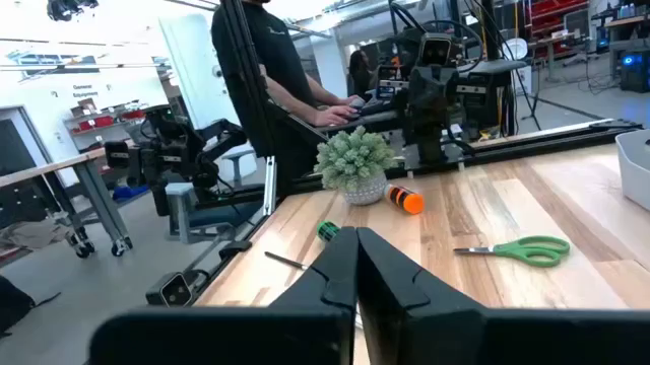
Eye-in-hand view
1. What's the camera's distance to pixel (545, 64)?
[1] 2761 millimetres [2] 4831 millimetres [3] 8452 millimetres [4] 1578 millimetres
2
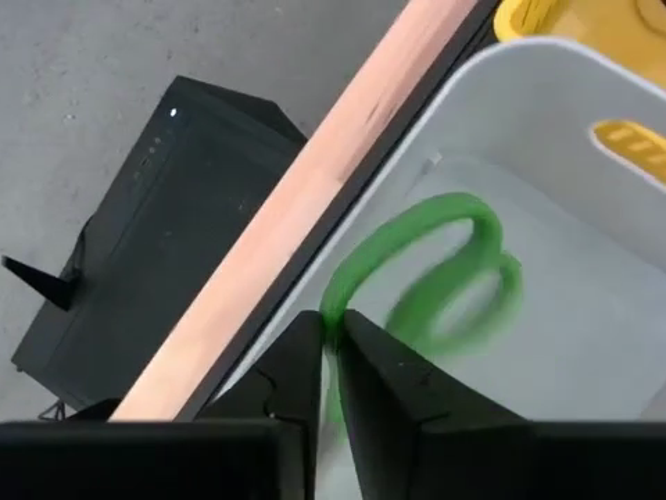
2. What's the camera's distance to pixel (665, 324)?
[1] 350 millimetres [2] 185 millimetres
2
